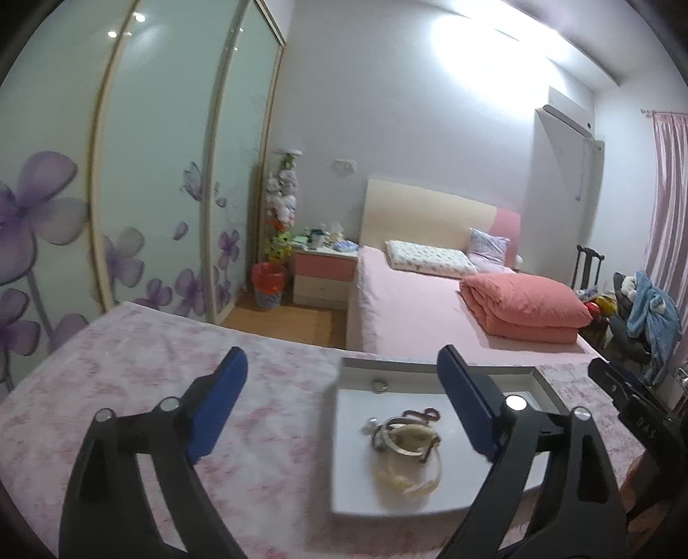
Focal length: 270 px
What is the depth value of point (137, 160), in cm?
68.4 cm.
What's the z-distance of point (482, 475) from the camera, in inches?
7.7 in.
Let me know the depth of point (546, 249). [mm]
2131 mm.
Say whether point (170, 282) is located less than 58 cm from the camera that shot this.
Nope.
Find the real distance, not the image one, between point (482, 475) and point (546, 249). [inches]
110.2 in.
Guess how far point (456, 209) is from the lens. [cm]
201.6 cm.
